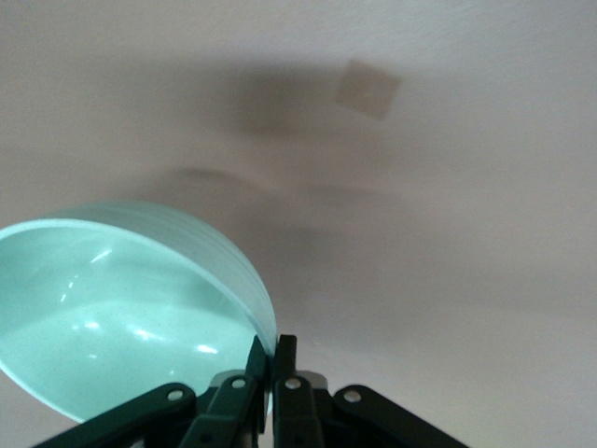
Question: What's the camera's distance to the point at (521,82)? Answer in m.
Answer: 0.181 m

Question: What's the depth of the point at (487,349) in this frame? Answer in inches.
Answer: 10.4 in

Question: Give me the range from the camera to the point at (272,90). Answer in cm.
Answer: 19.6 cm

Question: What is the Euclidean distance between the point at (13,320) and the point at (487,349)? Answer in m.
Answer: 0.290 m

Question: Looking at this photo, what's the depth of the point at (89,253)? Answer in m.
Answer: 0.173 m

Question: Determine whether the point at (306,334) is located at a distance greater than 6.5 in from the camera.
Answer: yes

